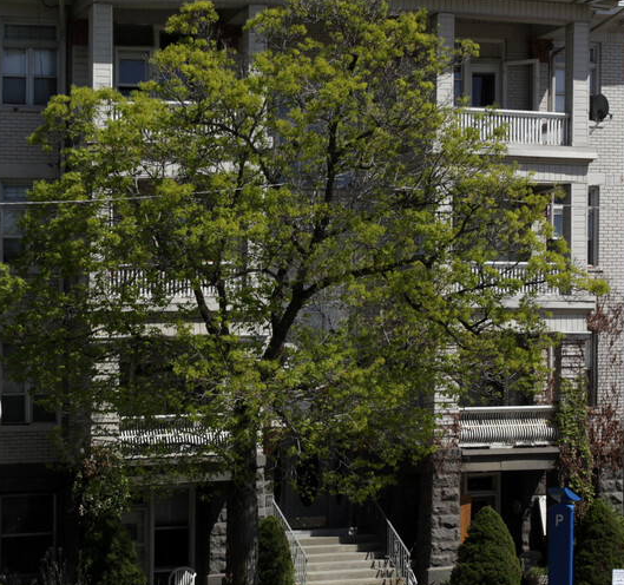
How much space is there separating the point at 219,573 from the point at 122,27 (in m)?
11.9

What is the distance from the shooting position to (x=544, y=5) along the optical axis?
108 feet

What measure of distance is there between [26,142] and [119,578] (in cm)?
979

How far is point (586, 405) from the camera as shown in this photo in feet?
110

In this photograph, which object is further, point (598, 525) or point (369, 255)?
point (598, 525)

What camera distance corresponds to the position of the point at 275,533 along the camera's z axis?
2888 centimetres

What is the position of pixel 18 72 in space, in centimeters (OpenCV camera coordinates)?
(-640, -479, 3141)

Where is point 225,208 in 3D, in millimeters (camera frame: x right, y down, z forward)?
(-1437, -1407, 24282)

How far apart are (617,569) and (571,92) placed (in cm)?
1089

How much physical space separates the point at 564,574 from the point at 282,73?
9.72 metres

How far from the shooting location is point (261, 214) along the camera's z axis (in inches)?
945

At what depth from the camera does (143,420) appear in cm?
2702

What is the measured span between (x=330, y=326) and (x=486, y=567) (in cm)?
612

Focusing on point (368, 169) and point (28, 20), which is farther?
point (28, 20)

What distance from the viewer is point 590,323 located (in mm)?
33943

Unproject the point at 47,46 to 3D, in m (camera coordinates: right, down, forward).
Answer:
(-5.77, -5.36, 31.45)

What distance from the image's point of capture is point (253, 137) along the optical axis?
83.0 feet

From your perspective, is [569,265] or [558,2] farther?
[558,2]

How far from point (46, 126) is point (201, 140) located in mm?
3028

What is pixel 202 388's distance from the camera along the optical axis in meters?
25.3

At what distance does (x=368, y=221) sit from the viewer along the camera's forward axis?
24.5 metres
